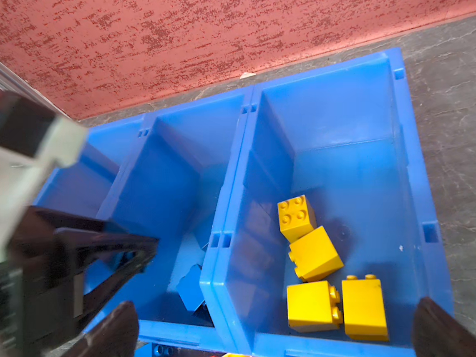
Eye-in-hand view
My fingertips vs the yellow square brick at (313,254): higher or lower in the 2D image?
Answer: Lower
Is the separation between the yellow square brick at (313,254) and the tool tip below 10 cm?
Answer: No
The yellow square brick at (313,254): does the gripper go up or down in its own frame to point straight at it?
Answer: Down
